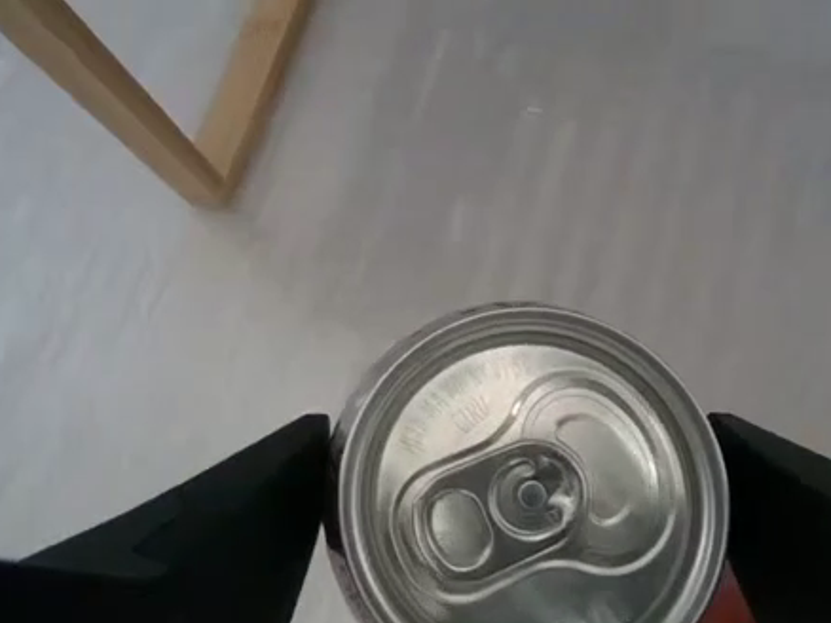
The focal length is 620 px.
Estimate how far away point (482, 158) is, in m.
0.23
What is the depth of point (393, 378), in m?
0.09
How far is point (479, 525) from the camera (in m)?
0.09
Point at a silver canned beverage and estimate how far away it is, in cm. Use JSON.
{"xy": [526, 519], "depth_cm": 8.6}
